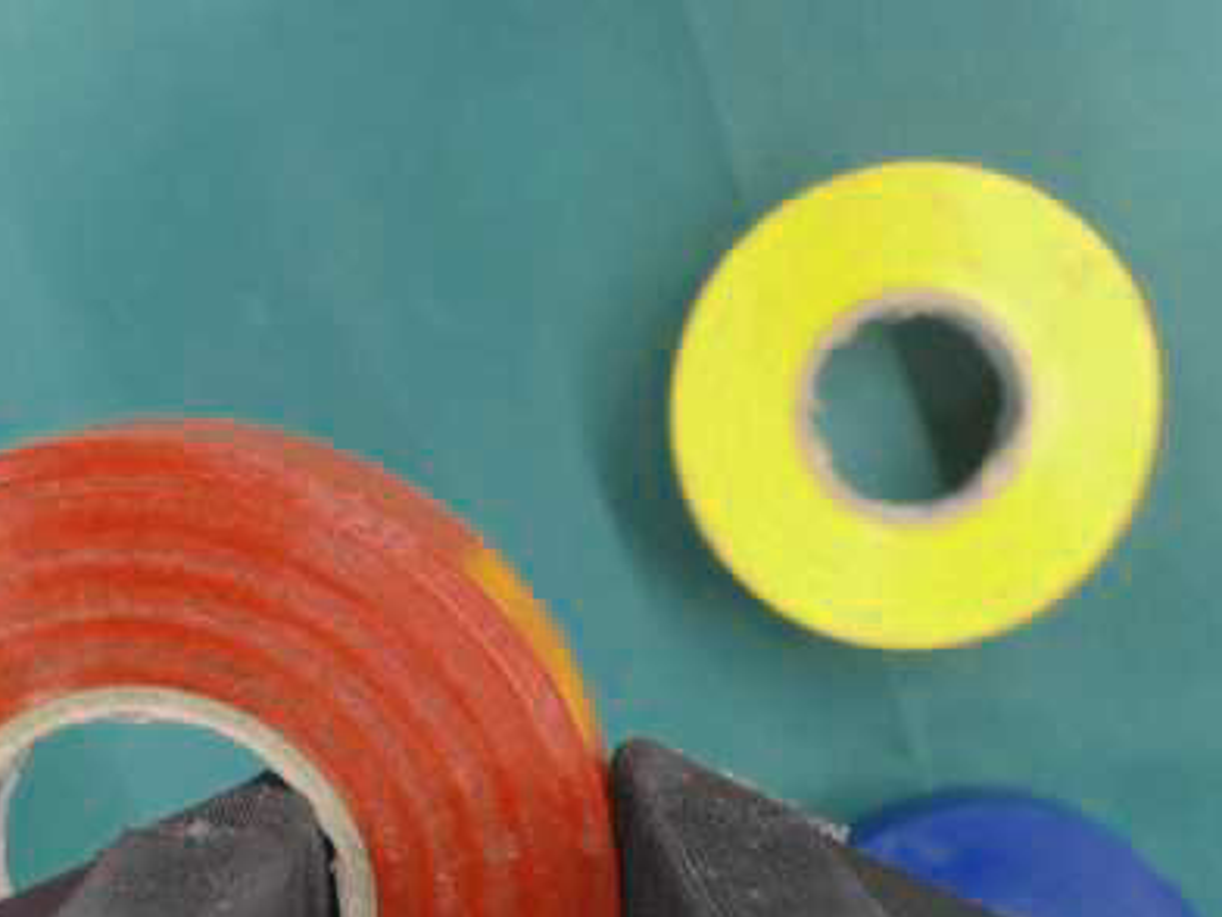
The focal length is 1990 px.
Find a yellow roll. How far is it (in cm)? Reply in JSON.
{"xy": [971, 247], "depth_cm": 30.9}
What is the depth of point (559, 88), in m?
0.331
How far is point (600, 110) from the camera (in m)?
0.330
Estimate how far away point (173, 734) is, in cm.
35.4
